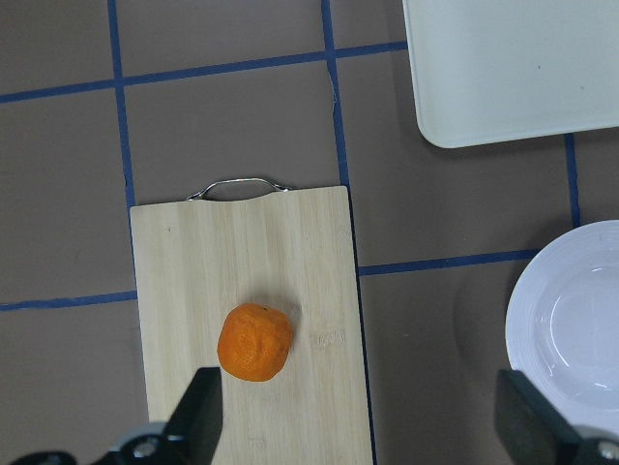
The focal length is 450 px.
Q1. Which is the far one, the orange near (253, 343) or the spot at pixel (95, 301)? Reply in plain English.
A1. The spot at pixel (95, 301).

Q2. What is the distance between the camera and the spot at pixel (180, 377) (cm)? Reply in plain English.
A2. Approximately 49.5 cm.

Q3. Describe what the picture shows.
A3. An orange fruit sits on a light wooden board with a metal handle, next to a white tray and a round white dish on a grey surface with blue lines, with dark gripper fingers at the bottom edge.

Q4. what's the real distance the orange near (253, 343) to the spot at pixel (67, 327)
Answer in cm. Reply in plain English.
A4. 24.0 cm or so.

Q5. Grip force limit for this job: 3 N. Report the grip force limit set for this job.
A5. 3 N

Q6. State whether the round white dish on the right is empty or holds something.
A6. The round white dish looks empty.

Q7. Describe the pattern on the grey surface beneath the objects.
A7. The grey surface is divided into a grid by dark blue lines.

